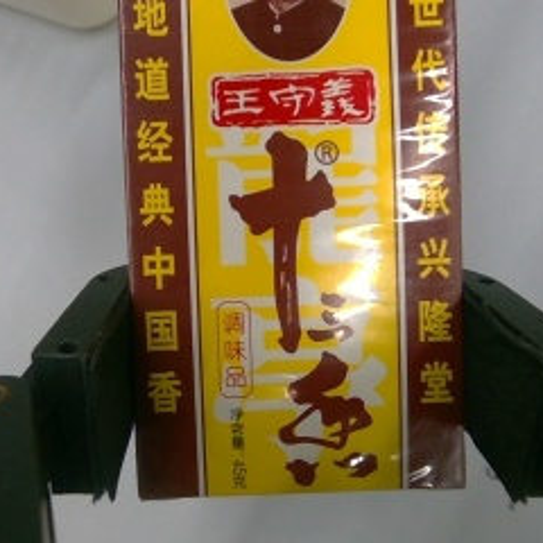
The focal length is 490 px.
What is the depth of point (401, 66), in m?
0.074
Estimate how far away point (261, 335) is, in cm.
7.6
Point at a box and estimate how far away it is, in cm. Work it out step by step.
Position in the image: (292, 98)
Opposite edges: (130, 249), (460, 238)
Span in the image = √((460 - 130)² + (249 - 238)²) = 330 px
Real span ≈ 5.1 cm
Distance = focal length · real span / span in the image = 490 · 5.1 / 330 = 7.6 cm
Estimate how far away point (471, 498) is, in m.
0.141
